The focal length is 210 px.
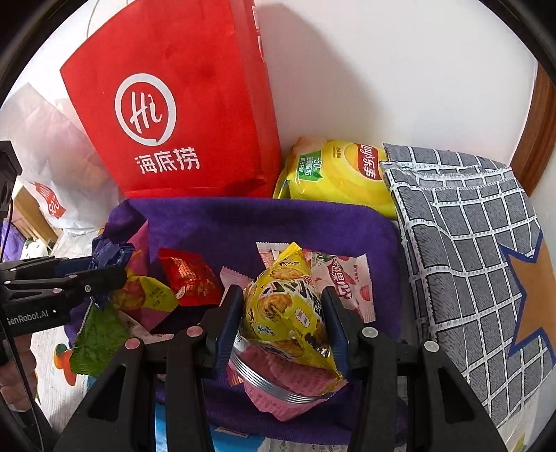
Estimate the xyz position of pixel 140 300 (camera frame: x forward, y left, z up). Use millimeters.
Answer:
(153, 126, -57)

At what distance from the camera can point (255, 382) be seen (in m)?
0.098

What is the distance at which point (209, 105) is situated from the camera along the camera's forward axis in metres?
0.144

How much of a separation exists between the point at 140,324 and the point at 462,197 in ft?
1.202

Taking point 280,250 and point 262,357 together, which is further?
point 280,250

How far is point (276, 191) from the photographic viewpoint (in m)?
0.231

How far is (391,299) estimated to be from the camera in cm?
14.3

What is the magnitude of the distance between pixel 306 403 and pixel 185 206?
0.232m

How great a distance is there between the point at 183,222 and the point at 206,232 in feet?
0.126

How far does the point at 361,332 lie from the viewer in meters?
0.072

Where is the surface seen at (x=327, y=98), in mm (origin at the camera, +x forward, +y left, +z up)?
(228, -57, 175)

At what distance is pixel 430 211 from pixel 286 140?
0.688ft

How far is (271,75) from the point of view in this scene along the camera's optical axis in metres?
0.210

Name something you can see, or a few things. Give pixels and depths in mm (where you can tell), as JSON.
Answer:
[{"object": "yellow chip bag", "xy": [341, 174], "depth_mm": 223}, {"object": "silver band", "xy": [278, 389]}, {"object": "grey checked cloth bag", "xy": [462, 236], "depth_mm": 170}, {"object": "red packet", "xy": [188, 278], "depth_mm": 164}, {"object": "yellow snack packet", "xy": [285, 309], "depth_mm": 83}]

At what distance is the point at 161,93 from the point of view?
13.4 centimetres

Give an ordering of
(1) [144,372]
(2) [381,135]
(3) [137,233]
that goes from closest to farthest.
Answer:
1. (1) [144,372]
2. (3) [137,233]
3. (2) [381,135]

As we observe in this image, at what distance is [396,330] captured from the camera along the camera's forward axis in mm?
125

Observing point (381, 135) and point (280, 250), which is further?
point (381, 135)
